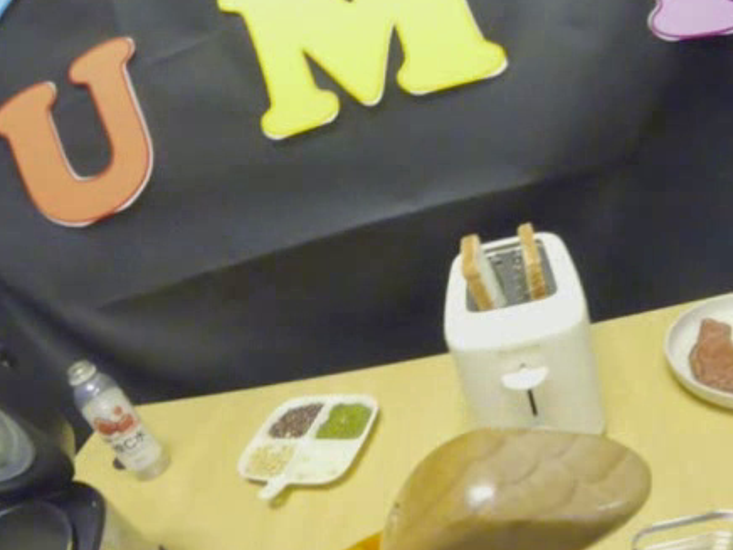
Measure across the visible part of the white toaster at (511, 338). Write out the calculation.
Actual size ~ 12.4 cm
Edge pixels: (450, 350), (590, 325)
Size in pixels = sqrt((590 - 450)**2 + (350 - 325)**2) = 142 px
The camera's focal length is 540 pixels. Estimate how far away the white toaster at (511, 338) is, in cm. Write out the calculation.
Distance from the camera = focal length * actual size / size in pixels = 540 * 12.4 / 142 = 47.2 cm
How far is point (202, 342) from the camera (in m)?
0.880
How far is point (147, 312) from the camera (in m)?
0.855
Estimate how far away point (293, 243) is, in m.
0.793
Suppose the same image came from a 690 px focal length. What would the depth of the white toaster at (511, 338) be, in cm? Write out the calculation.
Distance from the camera = focal length * actual size / size in pixels = 690 * 12.4 / 142 = 60.3 cm
